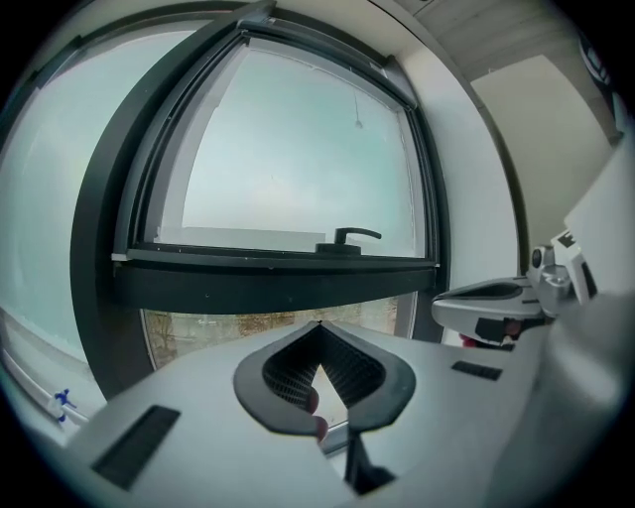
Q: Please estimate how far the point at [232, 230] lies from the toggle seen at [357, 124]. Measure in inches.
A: Roughly 21.2 inches.
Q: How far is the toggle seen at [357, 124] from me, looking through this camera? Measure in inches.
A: Roughly 16.9 inches.
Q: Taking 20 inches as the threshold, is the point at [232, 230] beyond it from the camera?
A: Nope.
